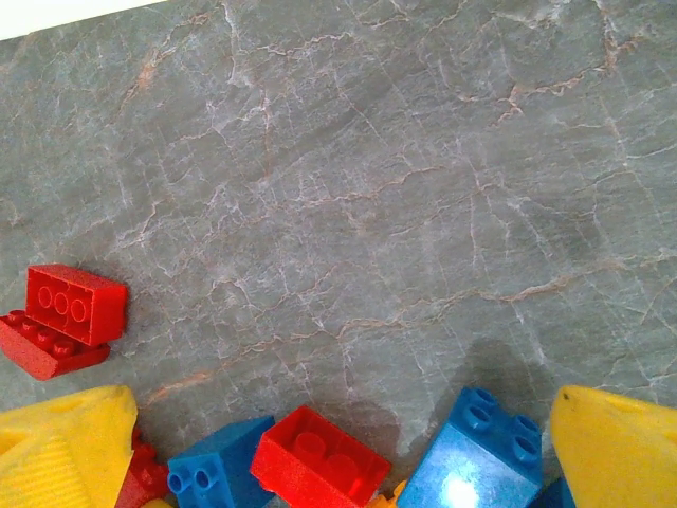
If this photo were flipped horizontally, which side would the blue brick at [557, 489] be on, right or left? Return JSON.
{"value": "left"}
Suppose a robot drags the blue lego at [480, 463] a little to the right. Relative to the image, is that away from the centre or toward the centre? Return JSON.
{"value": "away from the centre"}
